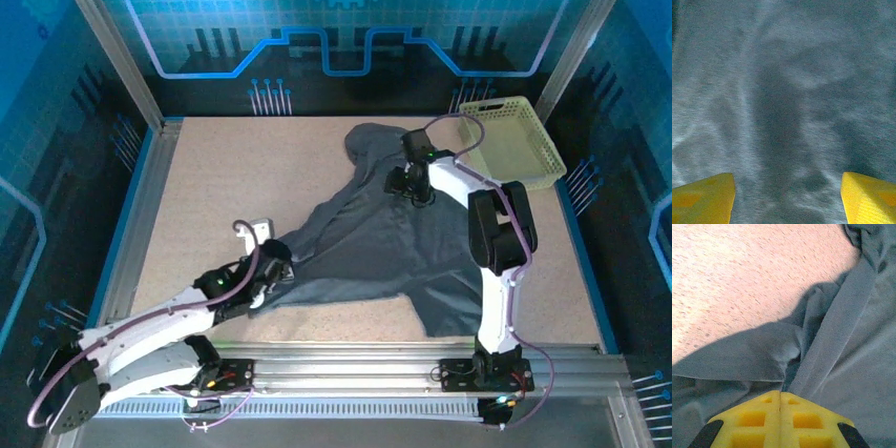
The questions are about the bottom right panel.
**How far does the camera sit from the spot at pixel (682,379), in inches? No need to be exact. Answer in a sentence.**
Relative to the camera, the spot at pixel (682,379) sits at a depth of 7 inches.

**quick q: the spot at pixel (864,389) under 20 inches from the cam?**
Yes.

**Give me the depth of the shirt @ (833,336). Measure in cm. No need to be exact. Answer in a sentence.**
In this image, the depth of the shirt @ (833,336) is roughly 25 centimeters.

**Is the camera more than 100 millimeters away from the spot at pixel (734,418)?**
No.

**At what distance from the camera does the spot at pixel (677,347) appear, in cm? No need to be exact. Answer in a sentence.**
In camera coordinates, the spot at pixel (677,347) has a depth of 20 centimeters.

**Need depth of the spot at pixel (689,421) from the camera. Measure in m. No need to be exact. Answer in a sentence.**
The camera sees the spot at pixel (689,421) at a depth of 0.17 meters.

